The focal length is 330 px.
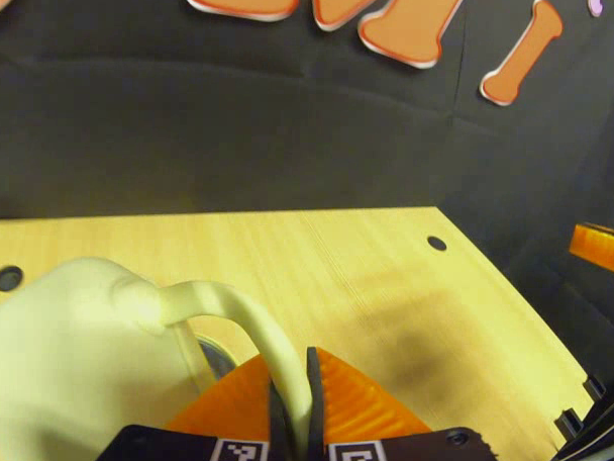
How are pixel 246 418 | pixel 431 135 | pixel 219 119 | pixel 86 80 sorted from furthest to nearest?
1. pixel 431 135
2. pixel 219 119
3. pixel 86 80
4. pixel 246 418

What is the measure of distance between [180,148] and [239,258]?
0.24 meters

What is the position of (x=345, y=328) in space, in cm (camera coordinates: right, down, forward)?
(6.3, 17.9, 50.0)

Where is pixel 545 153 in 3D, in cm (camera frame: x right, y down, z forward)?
(79.5, -28.3, 83.0)

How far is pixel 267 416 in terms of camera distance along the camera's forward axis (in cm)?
8.5

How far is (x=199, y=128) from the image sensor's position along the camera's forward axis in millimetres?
396

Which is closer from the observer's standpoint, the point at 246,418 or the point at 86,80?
the point at 246,418

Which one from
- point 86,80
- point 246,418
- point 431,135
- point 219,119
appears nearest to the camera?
point 246,418

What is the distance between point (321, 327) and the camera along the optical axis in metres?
0.49

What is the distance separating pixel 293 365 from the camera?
10.5 cm

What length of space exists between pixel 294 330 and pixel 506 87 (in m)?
0.67

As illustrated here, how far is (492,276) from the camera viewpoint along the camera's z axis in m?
0.75

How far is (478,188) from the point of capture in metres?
0.85

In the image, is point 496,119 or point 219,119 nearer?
point 219,119

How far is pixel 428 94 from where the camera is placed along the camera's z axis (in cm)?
47.7

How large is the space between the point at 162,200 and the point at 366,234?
0.45 meters

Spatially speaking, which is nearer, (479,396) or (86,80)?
(86,80)

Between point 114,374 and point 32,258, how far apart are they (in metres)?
0.47

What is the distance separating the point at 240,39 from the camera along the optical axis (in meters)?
0.30

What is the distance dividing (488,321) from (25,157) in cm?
90.1

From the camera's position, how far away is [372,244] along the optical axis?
701 millimetres

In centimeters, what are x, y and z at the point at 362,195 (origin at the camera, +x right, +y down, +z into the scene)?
(12.1, -8.7, 69.9)

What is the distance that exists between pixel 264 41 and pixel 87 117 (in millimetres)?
238
